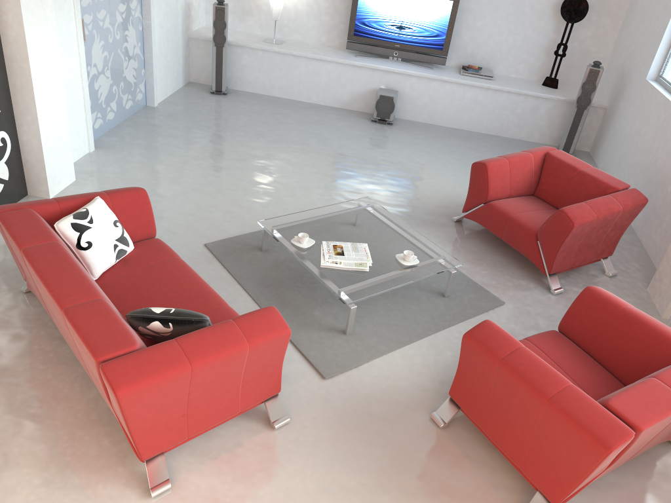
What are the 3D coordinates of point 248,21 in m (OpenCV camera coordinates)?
(-1.21, -3.22, 8.12)

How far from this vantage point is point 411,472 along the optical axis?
3.05 meters

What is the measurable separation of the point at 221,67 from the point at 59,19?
2.84 meters

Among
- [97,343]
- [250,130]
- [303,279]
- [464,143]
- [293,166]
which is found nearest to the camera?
[97,343]

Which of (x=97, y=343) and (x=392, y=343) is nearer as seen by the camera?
(x=97, y=343)

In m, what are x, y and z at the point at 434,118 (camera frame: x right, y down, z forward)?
(1.33, -1.79, 7.80)

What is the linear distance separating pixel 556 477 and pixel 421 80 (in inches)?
229

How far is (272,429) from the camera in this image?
3177mm

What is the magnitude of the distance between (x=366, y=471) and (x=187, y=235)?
8.30 feet

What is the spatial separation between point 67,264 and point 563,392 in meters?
2.51

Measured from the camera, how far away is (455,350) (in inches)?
155

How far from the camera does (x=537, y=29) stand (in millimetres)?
7587

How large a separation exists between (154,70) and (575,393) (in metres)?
5.99

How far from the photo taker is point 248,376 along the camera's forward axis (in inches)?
117

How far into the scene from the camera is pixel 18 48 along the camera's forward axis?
4.29m

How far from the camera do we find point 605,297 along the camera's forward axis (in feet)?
11.3

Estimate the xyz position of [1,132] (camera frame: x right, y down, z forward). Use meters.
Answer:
(-2.57, -0.92, 4.47)

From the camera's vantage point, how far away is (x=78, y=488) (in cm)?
274

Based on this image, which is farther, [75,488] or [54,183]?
[54,183]

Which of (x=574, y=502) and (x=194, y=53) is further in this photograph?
(x=194, y=53)

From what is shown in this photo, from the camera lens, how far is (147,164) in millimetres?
5722

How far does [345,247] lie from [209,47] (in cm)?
479

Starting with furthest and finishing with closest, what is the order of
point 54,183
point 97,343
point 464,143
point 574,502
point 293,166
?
point 464,143, point 293,166, point 54,183, point 574,502, point 97,343
